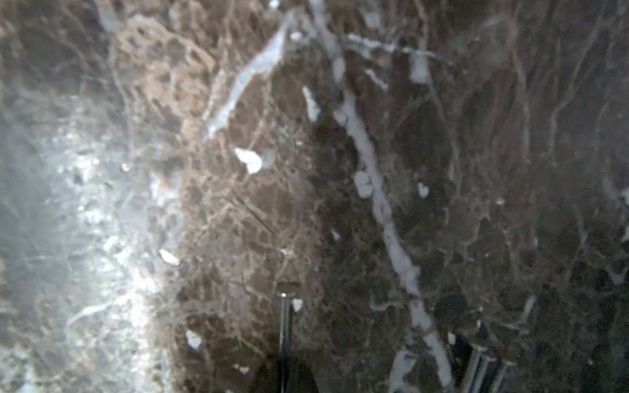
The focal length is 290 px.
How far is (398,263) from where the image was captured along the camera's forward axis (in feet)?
0.33

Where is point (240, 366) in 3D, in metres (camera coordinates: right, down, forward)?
(-0.024, 0.050, 0.088)

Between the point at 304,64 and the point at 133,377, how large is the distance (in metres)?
0.10

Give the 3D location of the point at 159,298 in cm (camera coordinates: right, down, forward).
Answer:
(-4.5, 2.7, 7.7)

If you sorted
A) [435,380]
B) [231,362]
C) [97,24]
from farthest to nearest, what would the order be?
[435,380]
[231,362]
[97,24]

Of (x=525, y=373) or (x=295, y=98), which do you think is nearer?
(x=295, y=98)

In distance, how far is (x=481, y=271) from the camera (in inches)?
4.33

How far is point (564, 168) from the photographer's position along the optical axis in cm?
11.3

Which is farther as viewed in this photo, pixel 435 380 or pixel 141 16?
pixel 435 380

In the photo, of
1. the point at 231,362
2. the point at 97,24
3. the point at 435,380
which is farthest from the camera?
the point at 435,380

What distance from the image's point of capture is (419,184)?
9.7 centimetres

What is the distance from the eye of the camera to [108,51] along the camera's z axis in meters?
0.07

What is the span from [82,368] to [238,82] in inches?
3.43

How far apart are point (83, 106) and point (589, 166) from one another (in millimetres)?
162

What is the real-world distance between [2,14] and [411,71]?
10.3cm

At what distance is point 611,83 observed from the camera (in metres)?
0.11

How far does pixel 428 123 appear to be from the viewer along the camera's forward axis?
94mm

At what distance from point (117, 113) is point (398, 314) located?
102 millimetres

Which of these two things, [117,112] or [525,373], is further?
[525,373]

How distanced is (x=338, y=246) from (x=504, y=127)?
2.56 inches

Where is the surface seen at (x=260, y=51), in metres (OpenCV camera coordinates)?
(-0.015, -0.035, 0.076)

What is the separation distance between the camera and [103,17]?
2.53 inches

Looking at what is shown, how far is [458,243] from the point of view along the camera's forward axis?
0.10m
